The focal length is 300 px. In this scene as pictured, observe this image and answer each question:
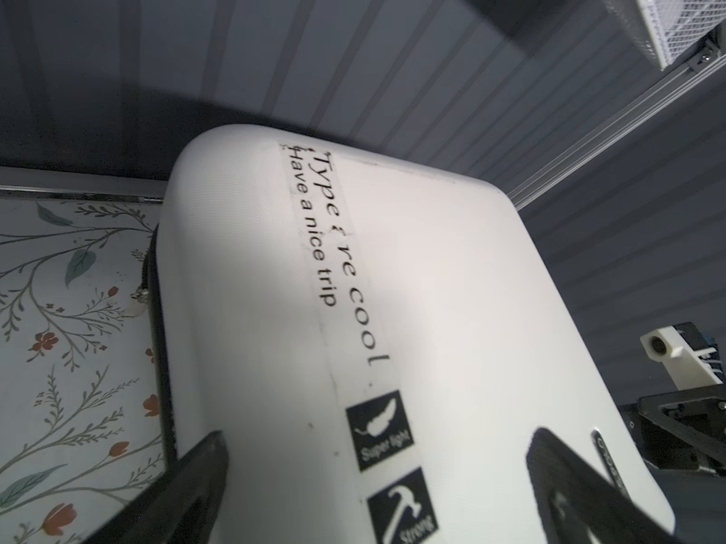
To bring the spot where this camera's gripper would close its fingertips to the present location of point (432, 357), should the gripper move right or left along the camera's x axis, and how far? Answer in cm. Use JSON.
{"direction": "right", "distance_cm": 3.0}

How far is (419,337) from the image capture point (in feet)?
0.48

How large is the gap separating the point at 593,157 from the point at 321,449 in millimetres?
796

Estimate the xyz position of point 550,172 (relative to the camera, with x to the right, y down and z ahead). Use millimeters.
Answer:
(439, -217, 691)

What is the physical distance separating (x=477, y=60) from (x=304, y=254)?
36.1 centimetres

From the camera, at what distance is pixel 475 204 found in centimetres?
24.3

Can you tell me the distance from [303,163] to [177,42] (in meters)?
0.19

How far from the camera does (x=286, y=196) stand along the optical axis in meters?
0.14

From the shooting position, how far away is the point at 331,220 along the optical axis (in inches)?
5.90

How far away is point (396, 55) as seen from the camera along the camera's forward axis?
31.9cm

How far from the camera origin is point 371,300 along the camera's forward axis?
0.464ft

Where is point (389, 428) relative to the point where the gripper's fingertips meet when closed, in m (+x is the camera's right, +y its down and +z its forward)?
(0.007, 0.006, 0.025)

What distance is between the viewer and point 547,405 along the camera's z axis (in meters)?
0.18

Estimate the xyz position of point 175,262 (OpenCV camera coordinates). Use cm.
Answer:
(-8.1, -0.4, 13.7)

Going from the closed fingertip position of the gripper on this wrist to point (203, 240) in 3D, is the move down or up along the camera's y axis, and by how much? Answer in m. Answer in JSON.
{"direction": "up", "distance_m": 0.063}

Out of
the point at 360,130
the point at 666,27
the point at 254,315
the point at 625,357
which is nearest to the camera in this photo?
the point at 254,315

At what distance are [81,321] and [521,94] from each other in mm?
567

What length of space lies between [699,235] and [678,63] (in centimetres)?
28.2

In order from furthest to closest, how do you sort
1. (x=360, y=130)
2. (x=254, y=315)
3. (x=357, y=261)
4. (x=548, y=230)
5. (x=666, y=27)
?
1. (x=548, y=230)
2. (x=360, y=130)
3. (x=666, y=27)
4. (x=357, y=261)
5. (x=254, y=315)

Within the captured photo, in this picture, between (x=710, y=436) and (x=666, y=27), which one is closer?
(x=666, y=27)

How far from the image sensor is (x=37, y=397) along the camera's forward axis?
0.23m

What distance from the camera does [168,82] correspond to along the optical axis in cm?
27.3

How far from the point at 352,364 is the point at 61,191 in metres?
0.34

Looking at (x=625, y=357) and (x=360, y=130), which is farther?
(x=625, y=357)

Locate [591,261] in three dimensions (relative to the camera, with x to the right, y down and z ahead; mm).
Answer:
(509, -22, 655)

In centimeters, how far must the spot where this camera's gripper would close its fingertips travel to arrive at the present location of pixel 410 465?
3.3

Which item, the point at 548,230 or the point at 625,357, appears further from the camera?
the point at 548,230
